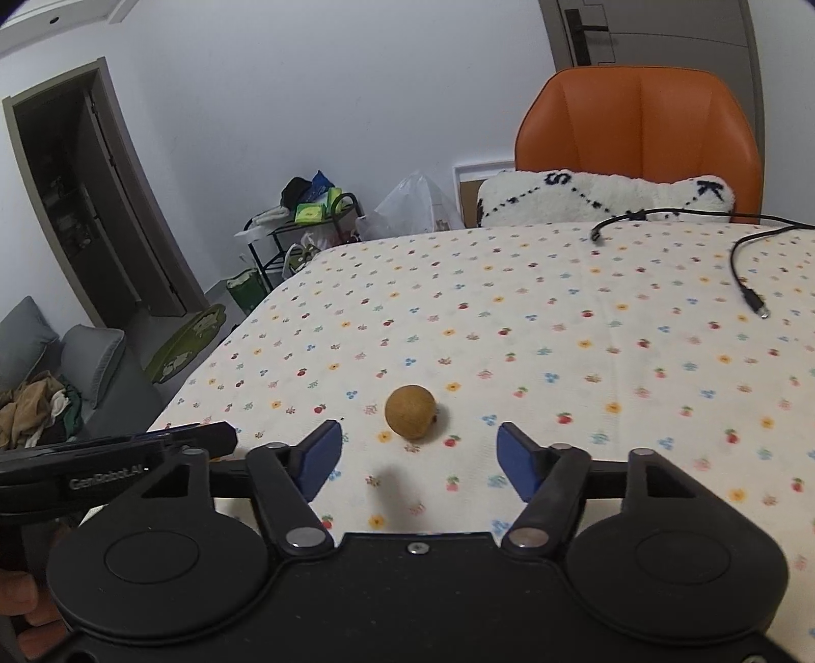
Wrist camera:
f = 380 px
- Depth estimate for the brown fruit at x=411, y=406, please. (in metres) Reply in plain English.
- Looking through the camera, the brown fruit at x=411, y=406 is about 0.183 metres away.
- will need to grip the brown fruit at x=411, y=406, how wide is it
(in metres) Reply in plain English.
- The physical width of the brown fruit at x=411, y=406 comes out to 0.025 metres.
